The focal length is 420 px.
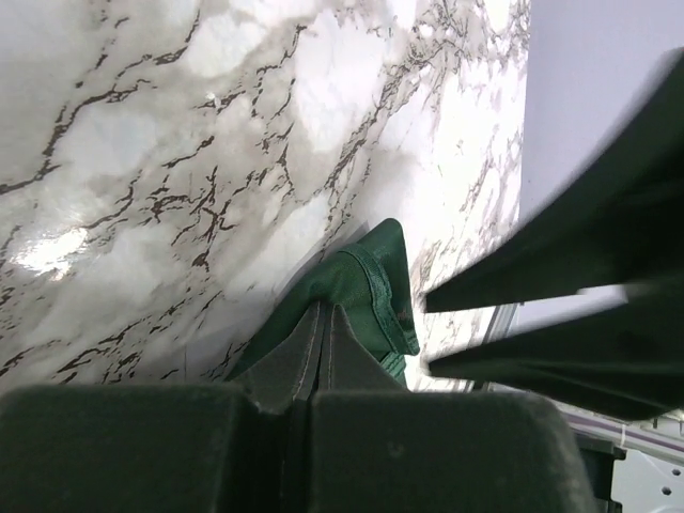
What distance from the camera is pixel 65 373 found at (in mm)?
82

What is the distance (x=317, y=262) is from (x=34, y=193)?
9.5 cm

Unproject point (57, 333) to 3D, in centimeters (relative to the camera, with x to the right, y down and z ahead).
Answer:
(-5.6, 1.4, 8.0)

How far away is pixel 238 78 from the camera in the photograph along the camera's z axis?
109mm

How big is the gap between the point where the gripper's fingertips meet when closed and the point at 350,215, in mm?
44

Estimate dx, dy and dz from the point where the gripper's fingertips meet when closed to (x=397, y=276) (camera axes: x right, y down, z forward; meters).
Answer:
(0.028, -0.013, 0.029)

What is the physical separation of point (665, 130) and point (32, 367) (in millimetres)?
146

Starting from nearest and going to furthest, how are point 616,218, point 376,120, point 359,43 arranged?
point 616,218 < point 359,43 < point 376,120

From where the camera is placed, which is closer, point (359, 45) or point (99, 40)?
point (99, 40)

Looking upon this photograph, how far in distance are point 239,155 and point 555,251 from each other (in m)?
0.103

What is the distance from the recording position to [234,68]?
0.107 meters

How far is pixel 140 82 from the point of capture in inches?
3.40

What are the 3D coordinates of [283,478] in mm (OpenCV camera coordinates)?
(-9, 32, 61)

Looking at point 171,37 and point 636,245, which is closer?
point 171,37

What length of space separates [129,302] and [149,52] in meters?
0.054

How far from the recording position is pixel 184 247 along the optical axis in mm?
102

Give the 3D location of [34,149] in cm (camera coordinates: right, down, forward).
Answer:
(-5.4, -2.0, 7.2)

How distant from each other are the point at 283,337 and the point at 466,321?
0.934 feet

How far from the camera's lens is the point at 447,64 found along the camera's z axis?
23.9cm

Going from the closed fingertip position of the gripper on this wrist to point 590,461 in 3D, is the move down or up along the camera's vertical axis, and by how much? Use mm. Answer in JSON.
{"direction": "down", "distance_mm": 157}

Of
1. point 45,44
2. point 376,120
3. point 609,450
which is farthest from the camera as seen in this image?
point 609,450

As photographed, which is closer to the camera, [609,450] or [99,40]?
[99,40]

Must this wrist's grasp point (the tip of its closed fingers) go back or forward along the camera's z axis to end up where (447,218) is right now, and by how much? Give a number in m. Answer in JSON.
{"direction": "forward", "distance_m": 0.137}

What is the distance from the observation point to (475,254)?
372mm

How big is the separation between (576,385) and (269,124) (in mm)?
137

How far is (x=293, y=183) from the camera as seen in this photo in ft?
0.444

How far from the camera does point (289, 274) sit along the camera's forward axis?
14.1cm
